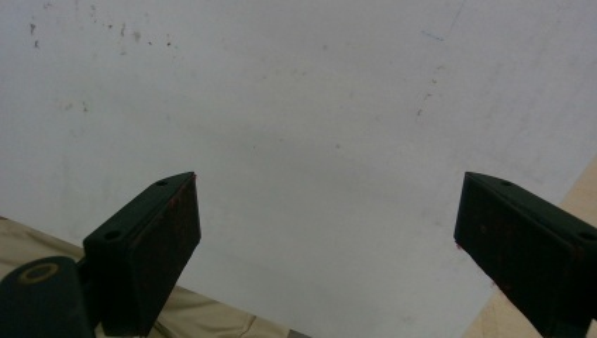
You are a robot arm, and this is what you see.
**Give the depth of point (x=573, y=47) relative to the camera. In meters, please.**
about 0.18 metres

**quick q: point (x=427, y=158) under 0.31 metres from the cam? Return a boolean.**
true

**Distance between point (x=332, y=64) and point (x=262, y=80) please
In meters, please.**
about 0.05 metres

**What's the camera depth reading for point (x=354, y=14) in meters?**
about 0.19 metres

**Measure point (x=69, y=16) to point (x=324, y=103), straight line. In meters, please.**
about 0.18 metres

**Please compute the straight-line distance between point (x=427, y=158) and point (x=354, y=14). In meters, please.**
about 0.11 metres

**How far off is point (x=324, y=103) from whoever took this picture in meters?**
about 0.20 metres

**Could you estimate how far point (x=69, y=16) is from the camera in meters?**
about 0.21 metres

